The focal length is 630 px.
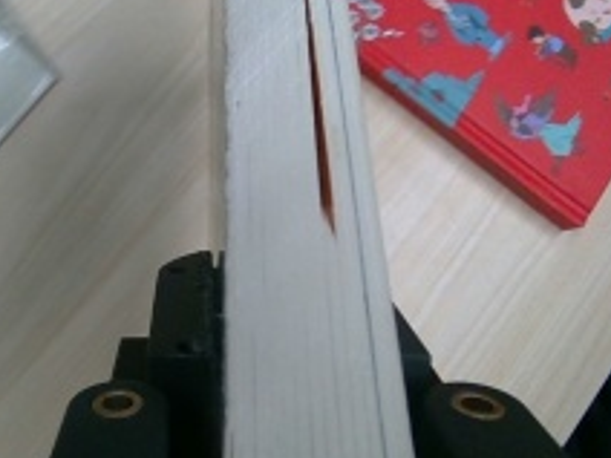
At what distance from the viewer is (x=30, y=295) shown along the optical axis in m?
0.22

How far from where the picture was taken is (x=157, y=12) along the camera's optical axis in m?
0.26

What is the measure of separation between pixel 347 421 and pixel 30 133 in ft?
0.69

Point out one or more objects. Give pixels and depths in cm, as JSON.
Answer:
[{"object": "red book", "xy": [531, 47], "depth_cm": 29.5}]

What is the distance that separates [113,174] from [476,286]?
0.16 meters

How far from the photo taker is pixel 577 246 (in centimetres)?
29.5

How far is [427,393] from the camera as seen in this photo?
0.264ft

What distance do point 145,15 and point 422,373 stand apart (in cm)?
22.1

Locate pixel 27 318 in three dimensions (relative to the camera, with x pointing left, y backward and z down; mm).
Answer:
(105, -222, 34)

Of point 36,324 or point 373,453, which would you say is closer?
point 373,453

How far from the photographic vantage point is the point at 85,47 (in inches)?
9.79

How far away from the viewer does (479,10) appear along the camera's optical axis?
0.29 meters

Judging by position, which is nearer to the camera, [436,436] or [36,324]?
[436,436]

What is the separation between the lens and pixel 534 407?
27.5cm

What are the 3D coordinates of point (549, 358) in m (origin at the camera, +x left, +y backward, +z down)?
(-0.101, -0.280, 0.055)

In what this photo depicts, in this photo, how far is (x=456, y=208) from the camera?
0.925ft

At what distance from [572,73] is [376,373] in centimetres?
26.4

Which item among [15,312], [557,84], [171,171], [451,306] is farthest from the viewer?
[557,84]
